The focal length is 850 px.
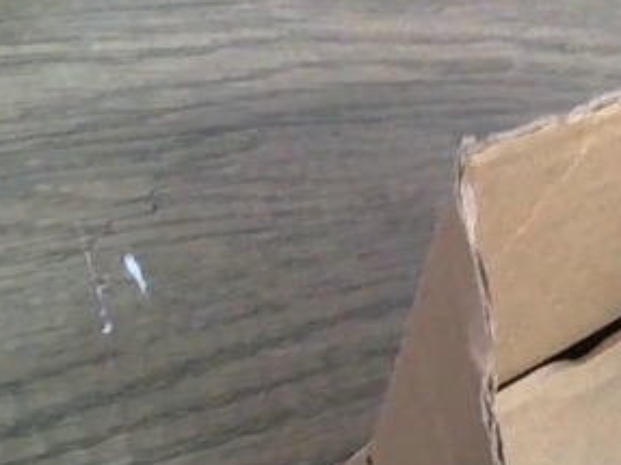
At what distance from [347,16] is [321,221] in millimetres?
86

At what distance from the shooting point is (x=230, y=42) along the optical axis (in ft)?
0.93

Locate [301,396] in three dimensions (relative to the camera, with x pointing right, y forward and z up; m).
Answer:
(-0.002, 0.231, -0.045)

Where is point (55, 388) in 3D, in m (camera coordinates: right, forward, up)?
(-0.061, 0.217, -0.038)

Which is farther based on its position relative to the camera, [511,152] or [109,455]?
[109,455]

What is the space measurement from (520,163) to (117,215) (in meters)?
0.17

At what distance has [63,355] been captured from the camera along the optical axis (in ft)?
0.72

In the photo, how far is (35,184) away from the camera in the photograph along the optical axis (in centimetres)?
24.1

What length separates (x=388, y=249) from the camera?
26.1cm

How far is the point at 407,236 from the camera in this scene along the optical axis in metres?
0.27

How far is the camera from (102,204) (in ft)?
0.80

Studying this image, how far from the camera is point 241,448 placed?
22.0cm

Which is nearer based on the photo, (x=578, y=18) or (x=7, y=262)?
(x=7, y=262)

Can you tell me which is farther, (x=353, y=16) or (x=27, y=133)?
(x=353, y=16)

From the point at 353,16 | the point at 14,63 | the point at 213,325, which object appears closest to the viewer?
the point at 213,325

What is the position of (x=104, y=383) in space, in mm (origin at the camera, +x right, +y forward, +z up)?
(-50, 220, -38)

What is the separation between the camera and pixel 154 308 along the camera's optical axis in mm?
233

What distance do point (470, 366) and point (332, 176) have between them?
184mm

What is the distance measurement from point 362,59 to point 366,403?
123 millimetres

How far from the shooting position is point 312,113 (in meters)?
0.28

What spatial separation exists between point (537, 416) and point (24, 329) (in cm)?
14.0

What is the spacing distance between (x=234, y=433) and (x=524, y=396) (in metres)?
0.11

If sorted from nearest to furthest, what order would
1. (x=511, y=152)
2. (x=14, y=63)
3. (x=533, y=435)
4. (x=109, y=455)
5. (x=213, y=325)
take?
(x=511, y=152)
(x=533, y=435)
(x=109, y=455)
(x=213, y=325)
(x=14, y=63)
